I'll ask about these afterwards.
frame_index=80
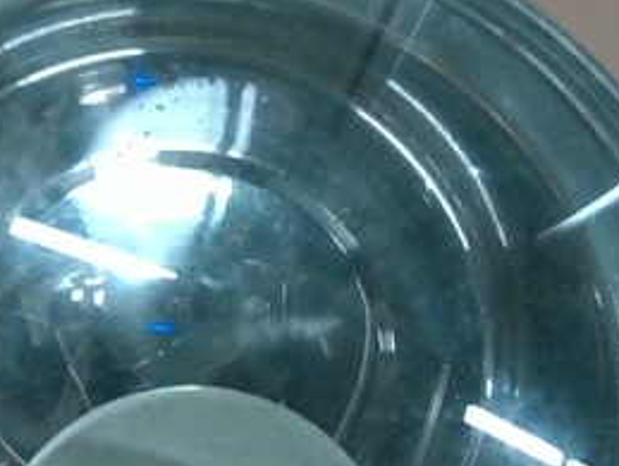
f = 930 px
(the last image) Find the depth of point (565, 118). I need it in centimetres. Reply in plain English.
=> It's about 18.6 centimetres away.
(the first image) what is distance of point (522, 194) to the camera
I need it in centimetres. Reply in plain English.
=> The camera is 19.7 centimetres from point (522, 194).
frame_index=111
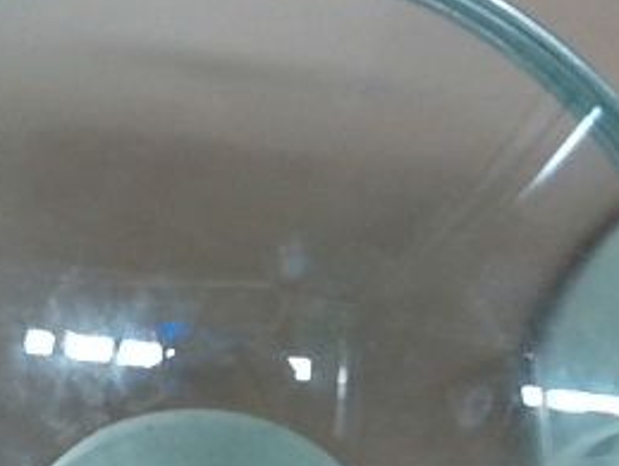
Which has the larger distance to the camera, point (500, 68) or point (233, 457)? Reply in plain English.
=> point (500, 68)
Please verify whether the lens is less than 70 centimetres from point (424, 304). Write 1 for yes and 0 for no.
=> 1
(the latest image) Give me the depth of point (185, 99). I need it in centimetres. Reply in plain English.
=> Roughly 39.4 centimetres.
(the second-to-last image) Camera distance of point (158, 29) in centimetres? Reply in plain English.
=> I'd estimate 18.4 centimetres.
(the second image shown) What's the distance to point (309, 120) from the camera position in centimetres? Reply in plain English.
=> Roughly 40.5 centimetres.
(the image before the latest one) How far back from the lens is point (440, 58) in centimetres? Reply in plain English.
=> 18.5 centimetres from the camera.
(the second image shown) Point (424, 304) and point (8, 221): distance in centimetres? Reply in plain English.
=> Around 18.2 centimetres, point to point.
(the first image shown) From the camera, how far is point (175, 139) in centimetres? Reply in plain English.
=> About 19.8 centimetres from the camera.
